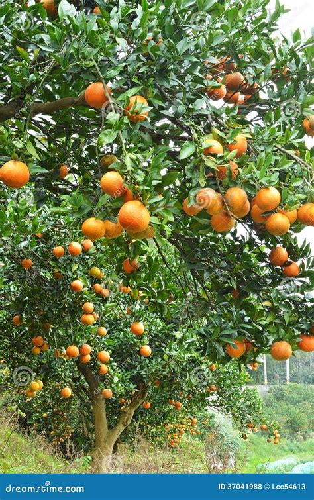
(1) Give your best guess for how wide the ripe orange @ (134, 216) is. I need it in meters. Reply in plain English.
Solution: Probably around 0.07 m.
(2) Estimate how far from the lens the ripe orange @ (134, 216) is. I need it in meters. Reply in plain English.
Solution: That's 1.57 m.
